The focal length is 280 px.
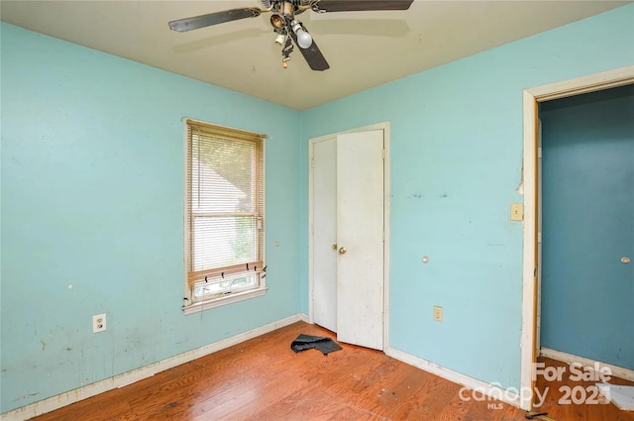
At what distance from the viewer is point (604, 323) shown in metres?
2.28

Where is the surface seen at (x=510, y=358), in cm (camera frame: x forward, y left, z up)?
(191, -132, -100)

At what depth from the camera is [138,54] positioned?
2.08 meters

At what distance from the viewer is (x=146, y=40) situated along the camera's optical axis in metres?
1.90

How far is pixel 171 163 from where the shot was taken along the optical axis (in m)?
2.37

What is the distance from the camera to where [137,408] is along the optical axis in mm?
1864

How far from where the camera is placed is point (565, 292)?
2473 millimetres

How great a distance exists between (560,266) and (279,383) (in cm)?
261

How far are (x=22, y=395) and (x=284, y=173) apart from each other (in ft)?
8.55

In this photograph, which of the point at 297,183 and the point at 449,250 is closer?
the point at 449,250

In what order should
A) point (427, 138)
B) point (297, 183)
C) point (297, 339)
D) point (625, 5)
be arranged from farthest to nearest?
point (297, 183) → point (297, 339) → point (427, 138) → point (625, 5)

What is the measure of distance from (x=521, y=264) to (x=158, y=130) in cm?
288

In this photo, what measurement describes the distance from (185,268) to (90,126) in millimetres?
1283

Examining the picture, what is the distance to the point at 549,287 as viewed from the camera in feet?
8.39

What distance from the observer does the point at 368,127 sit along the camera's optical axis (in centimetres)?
272

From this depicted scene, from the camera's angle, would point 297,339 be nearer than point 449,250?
No

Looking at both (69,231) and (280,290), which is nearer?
(69,231)

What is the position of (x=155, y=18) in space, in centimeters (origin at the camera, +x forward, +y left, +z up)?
(169, 98, 116)

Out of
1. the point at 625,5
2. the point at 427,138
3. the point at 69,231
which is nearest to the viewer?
the point at 625,5

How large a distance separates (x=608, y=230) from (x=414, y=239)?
1.54m

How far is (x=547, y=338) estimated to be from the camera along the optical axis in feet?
8.39

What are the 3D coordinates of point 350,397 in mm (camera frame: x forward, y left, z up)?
(1977, -234, -1319)

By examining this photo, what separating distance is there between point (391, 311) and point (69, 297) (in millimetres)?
2474
